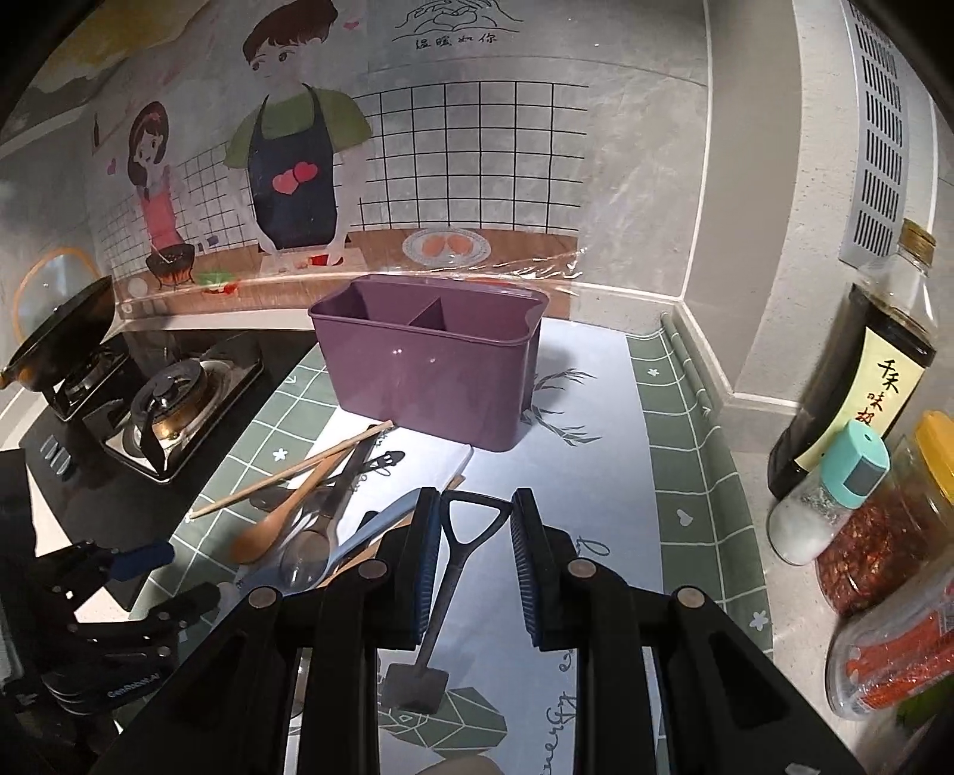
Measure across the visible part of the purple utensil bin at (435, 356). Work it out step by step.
Actual span ≈ 13.4 cm
Opposite edges: (407, 427), (433, 278)
Span in the image = √((433 - 407)² + (427 - 278)²) = 151 px
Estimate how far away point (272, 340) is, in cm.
45.1
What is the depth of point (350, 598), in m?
0.066
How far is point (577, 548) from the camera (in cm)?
23.4
